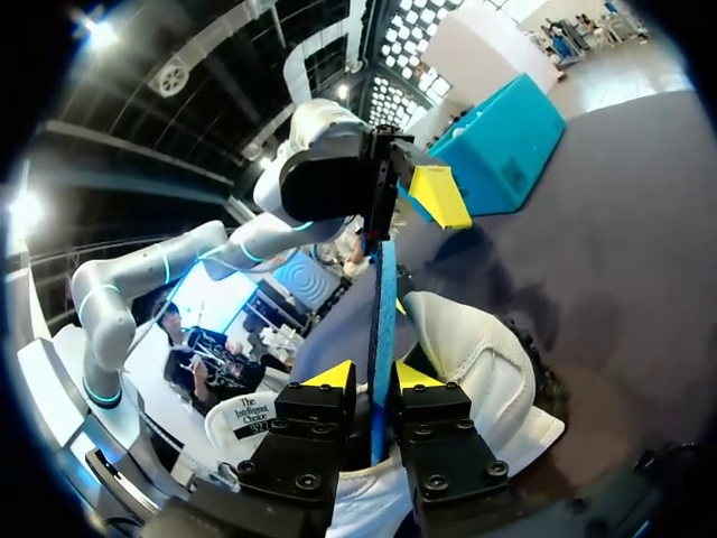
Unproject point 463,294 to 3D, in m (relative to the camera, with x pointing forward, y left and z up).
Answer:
(0.288, -0.115, -0.024)

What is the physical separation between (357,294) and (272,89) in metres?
5.374

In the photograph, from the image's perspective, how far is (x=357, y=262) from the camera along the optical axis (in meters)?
2.026

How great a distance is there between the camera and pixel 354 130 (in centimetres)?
23.8

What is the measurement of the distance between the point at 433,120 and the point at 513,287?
21.036 ft

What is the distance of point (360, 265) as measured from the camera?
205.8 cm

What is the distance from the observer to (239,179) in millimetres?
5219

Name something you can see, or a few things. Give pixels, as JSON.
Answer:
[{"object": "insole", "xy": [381, 319]}]

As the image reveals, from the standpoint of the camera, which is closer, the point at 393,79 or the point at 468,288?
the point at 468,288

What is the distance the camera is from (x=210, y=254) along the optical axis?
508mm

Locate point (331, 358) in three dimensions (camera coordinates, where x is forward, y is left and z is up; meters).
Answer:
(0.524, 0.102, -0.193)

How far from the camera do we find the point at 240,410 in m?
0.109

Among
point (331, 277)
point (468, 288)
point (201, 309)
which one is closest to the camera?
point (468, 288)

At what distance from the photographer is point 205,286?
1.796 metres

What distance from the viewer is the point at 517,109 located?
270mm

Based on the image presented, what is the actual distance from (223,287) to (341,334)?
1.834 m

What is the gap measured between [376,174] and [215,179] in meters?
6.306

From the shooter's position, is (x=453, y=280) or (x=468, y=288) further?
(x=453, y=280)
